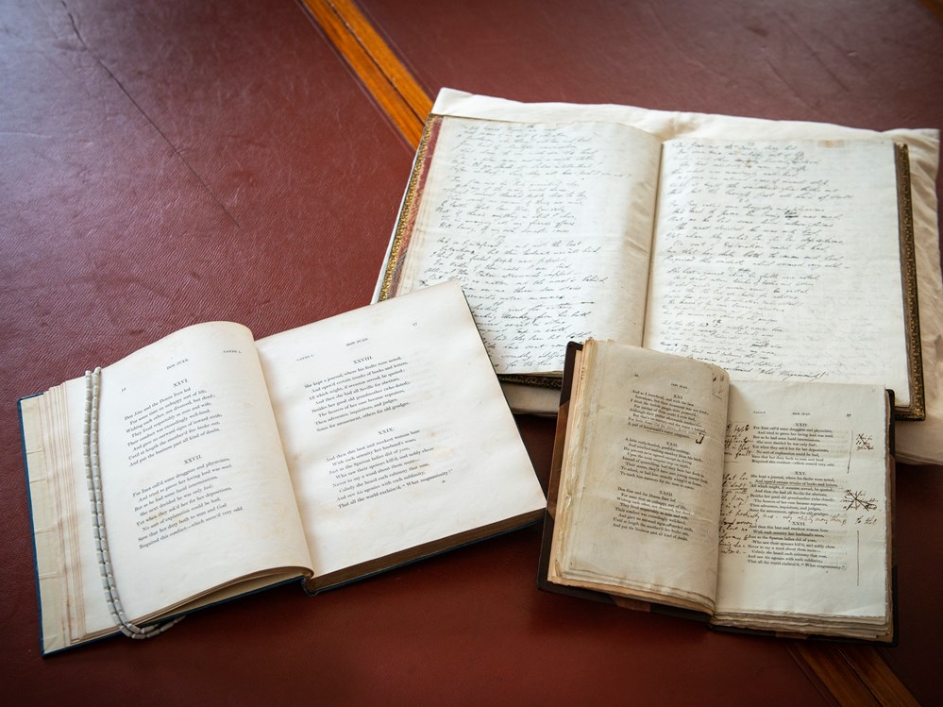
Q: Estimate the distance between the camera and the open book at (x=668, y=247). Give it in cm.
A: 109.2 cm
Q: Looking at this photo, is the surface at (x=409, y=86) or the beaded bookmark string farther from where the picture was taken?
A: the surface at (x=409, y=86)
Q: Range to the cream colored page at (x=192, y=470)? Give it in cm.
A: 94.4 cm
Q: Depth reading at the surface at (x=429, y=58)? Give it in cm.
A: 127.9 cm
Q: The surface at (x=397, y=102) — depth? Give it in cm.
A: 124.8 cm
